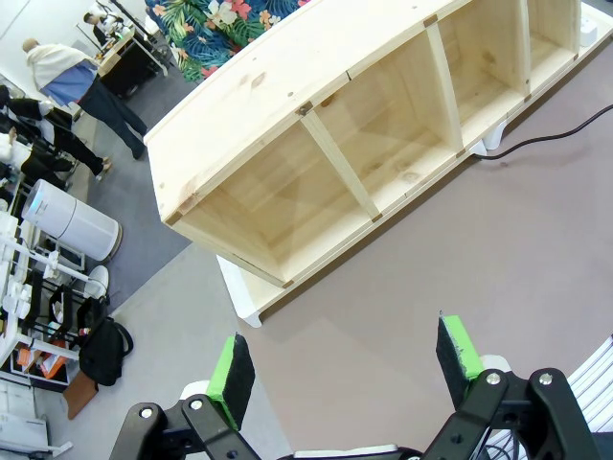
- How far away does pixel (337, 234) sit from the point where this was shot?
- roughly 1.9 ft
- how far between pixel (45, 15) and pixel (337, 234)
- roughly 16.9 ft
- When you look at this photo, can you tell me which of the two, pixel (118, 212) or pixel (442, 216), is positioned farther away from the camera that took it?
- pixel (118, 212)
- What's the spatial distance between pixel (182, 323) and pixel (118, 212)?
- roughly 4.6 ft
